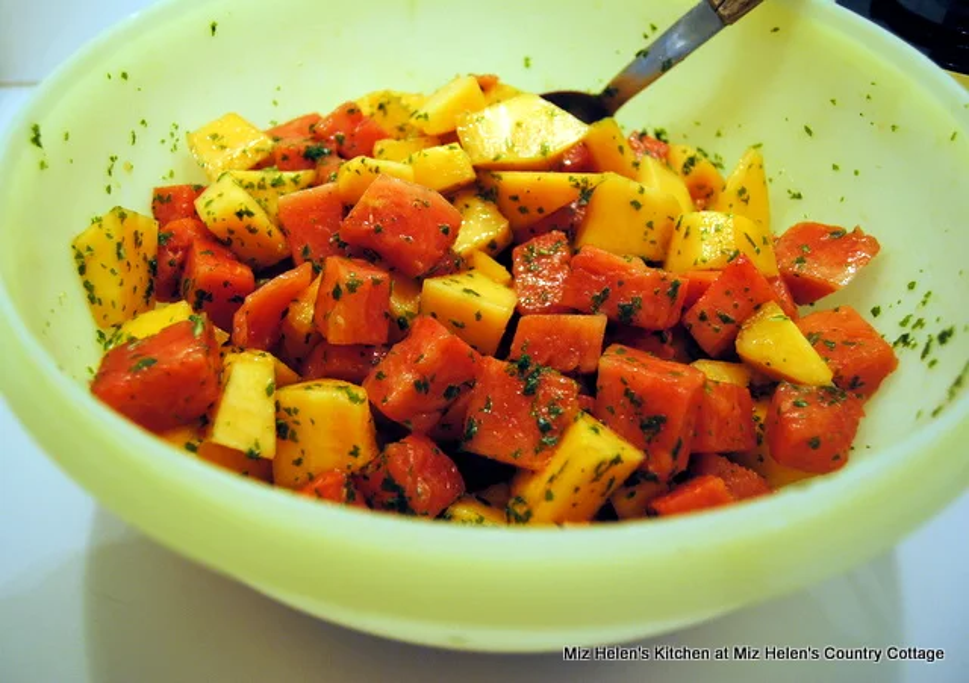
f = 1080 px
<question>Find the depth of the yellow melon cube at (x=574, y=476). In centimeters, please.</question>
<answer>It's 27.1 cm away.</answer>
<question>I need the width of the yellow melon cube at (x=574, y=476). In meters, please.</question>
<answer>About 0.019 m, judging by the image.</answer>
